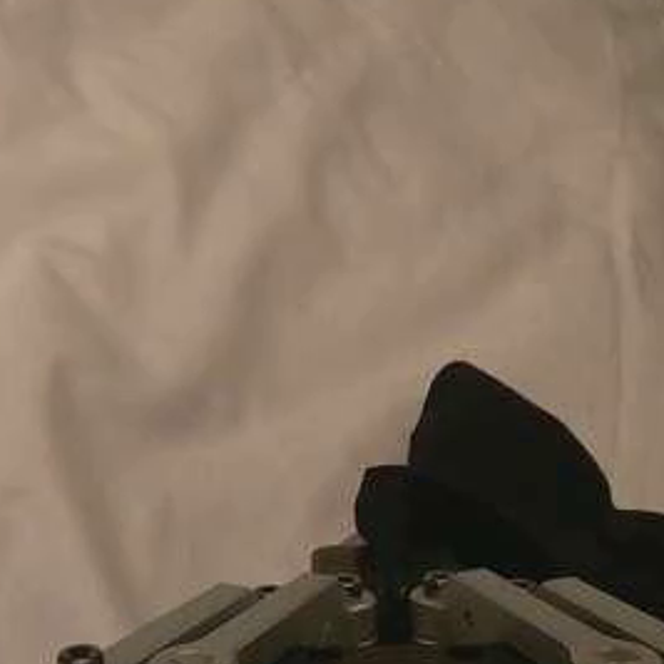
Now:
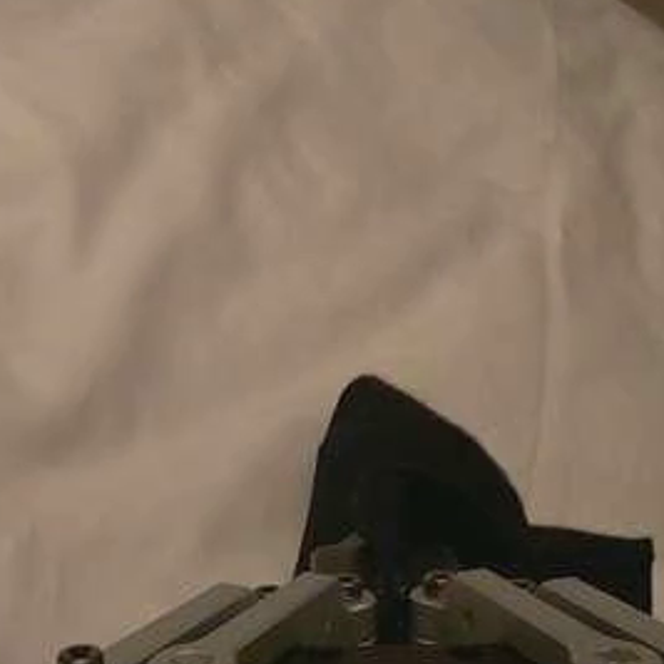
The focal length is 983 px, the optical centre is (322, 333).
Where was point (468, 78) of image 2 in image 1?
[534, 81]
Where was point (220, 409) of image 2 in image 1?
[321, 393]
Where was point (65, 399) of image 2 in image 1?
[183, 379]
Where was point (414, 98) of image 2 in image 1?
[483, 100]
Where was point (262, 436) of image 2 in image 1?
[360, 420]
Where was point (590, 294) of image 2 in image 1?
[660, 294]
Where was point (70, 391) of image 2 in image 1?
[187, 372]
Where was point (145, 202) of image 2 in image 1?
[241, 196]
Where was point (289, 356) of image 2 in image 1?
[381, 346]
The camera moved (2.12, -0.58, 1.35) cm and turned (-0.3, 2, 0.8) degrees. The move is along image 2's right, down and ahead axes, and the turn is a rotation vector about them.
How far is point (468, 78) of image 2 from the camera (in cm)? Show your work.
Same point in image 1: (534, 81)
Lens distortion: small
Without the rotation = (534, 81) rotated by (0.3, -2, -0.8) degrees = (495, 75)
Parallax in x = 495 − 468 = 27 px
Pixels from centre = 495 − 322 = 173 px
Depth = (focal length × move right − pixels from centre × move ahead) / parallax = (983 × 2.12 − 173 × 1.35) / 27 = (2083.96 − 233.55) / 27 = 1850.41 / 27 = 68.5 cm
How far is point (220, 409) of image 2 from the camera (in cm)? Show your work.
Same point in image 1: (321, 393)
Lens distortion: small
Without the rotation = (321, 393) rotated by (0.3, -2, -0.8) degrees = (287, 388)
Parallax in x = 287 − 220 = 67 px
Pixels from centre = 287 − 322 = -35 px
Depth = (focal length × move right − pixels from centre × move ahead) / parallax = (983 × 2.12 − (-35) × 1.35) / 67 = (2083.96 − (-47.25)) / 67 = 2131.21 / 67 = 31.8 cm
